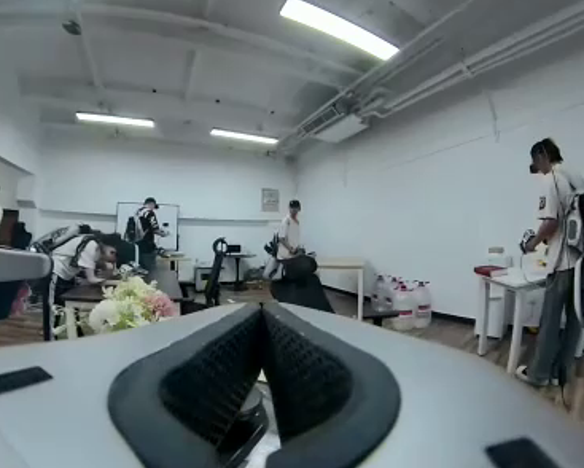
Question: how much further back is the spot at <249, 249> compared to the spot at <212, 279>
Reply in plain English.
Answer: It's 329 cm deeper.

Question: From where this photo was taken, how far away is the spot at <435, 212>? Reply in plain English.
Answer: Depth: 294 cm.

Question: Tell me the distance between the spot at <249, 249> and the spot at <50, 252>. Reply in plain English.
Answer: Straight line: 411 cm.

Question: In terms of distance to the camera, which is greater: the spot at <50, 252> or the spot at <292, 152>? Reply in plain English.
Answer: The spot at <292, 152> is further away.

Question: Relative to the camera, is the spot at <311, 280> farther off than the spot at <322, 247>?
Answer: No.

